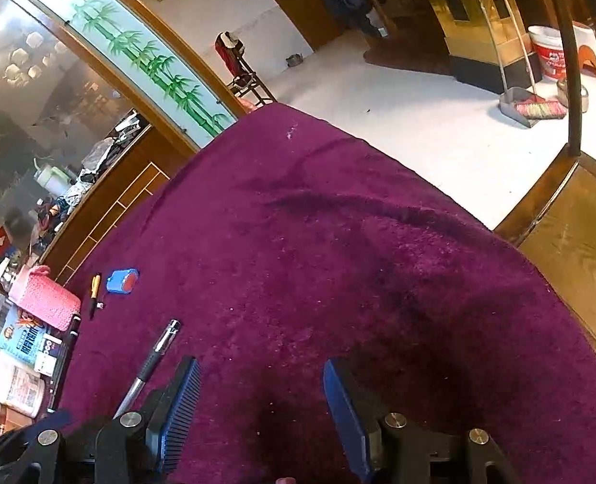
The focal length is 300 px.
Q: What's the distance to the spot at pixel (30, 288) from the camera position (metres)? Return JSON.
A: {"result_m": 0.348}
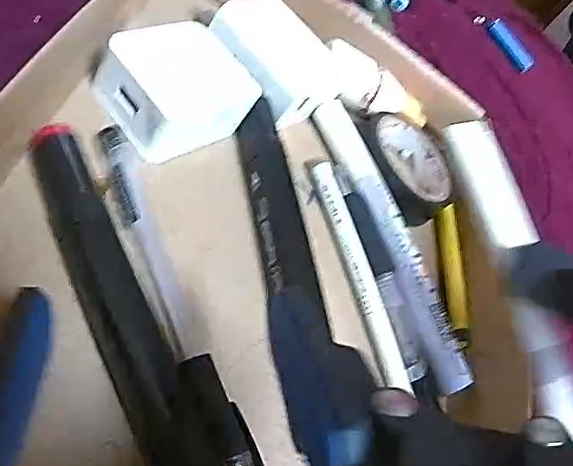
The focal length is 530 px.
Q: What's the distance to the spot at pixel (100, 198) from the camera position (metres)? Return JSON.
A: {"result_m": 0.153}
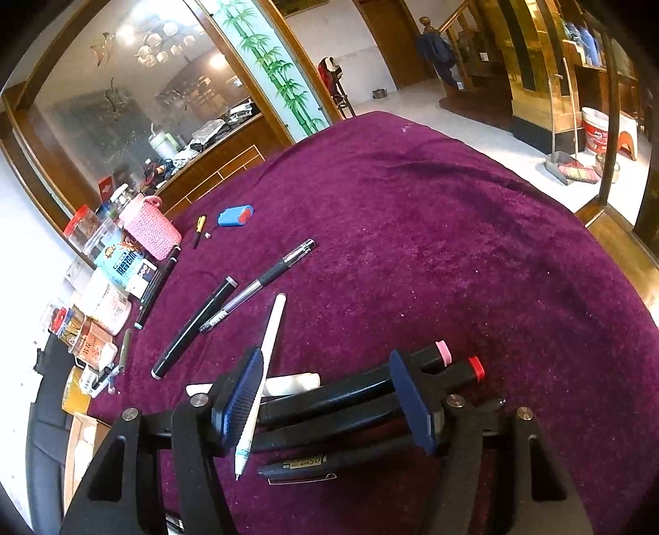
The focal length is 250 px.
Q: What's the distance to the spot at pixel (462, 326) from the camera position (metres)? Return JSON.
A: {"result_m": 0.132}
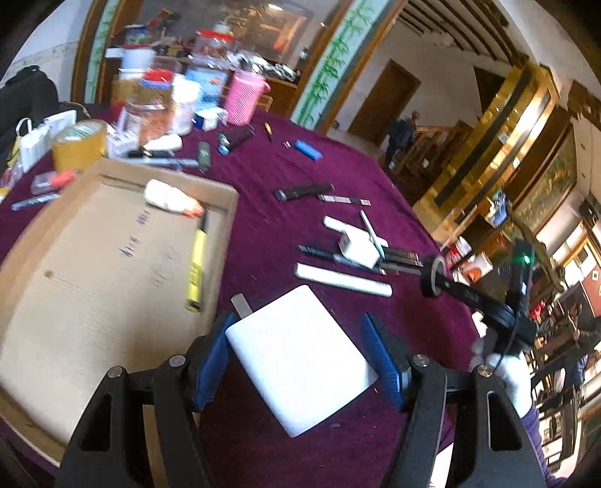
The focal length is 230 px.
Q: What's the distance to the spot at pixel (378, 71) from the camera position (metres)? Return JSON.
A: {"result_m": 3.390}
